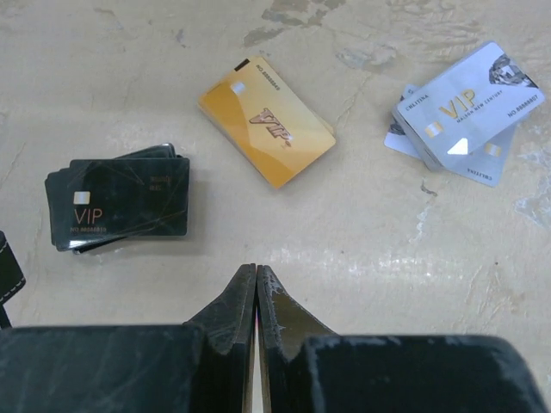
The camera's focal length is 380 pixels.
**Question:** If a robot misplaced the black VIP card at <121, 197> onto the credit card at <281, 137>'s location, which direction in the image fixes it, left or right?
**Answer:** left

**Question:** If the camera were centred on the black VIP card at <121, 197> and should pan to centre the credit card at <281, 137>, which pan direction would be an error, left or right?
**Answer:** left

